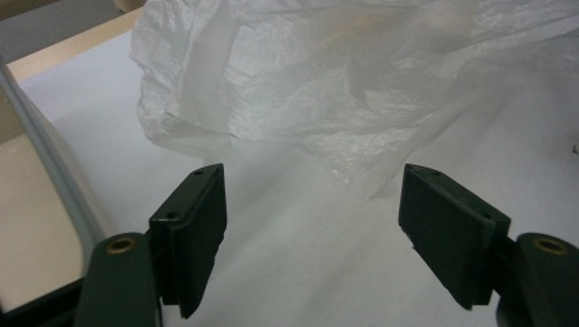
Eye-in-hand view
**Question:** whats closer to the camera the bag @ x=355, y=82 or the point at x=374, y=265
**Answer:** The nearer one is the point at x=374, y=265.

**Question:** Where along the depth axis is the point at x=281, y=32, counting from the camera in centimeters?
**Answer:** The point at x=281, y=32 sits about 31.3cm away.

**Question:** How far is the point at x=250, y=232 from me, looking through this camera in centimeters?
**Answer:** 20.4cm from the camera.

